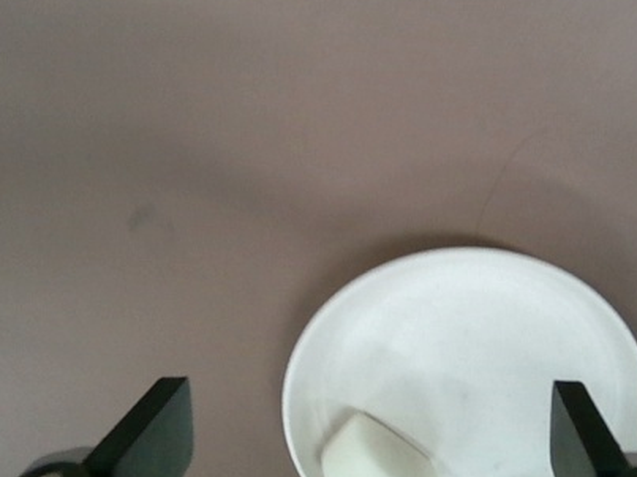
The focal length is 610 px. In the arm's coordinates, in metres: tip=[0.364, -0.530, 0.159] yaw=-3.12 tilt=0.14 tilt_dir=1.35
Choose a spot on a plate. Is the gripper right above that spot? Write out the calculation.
Plate: at (500, 321)
Where the gripper would land: (400, 233)
Gap right in the image ≈ 0.053 m
Gap up in the image ≈ -0.049 m
Image right, in the arm's axes = (cos(yaw), sin(yaw)) = (cos(-3.12), sin(-3.12)) = (-1.000, -0.022)
Image up, in the arm's axes = (-sin(yaw), cos(yaw)) = (0.022, -1.000)
Move = gap right * image right + gap up * image up = 0.053 * (-1.000, -0.022) + (-0.049) * (0.022, -1.000) = (-0.054, 0.048) m
Target = tip + move = (0.364, -0.530) + (-0.054, 0.048) = (0.310, -0.482) m
Length of the move = sqrt((-0.054)^2 + 0.048^2) = 0.072 m
Lined up (within 0.02 m)? 0.072 >= 0.02, so no
